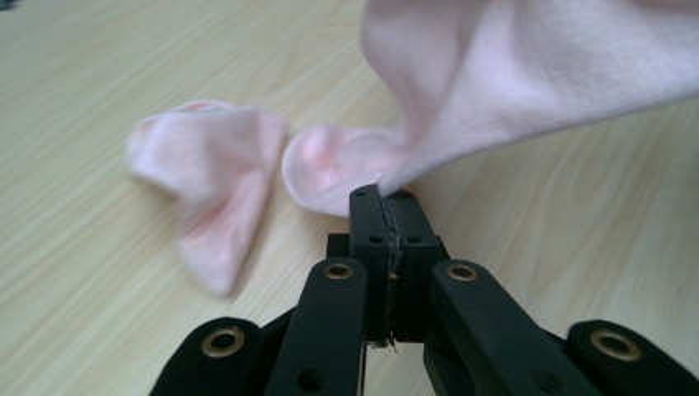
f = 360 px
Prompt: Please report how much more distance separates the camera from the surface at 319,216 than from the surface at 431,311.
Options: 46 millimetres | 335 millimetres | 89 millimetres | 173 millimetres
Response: 89 millimetres

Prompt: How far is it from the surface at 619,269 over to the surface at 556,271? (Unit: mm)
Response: 23 millimetres

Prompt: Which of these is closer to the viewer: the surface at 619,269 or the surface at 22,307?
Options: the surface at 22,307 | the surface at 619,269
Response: the surface at 619,269

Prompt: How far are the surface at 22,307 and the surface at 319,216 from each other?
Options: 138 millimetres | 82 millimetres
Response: 138 millimetres

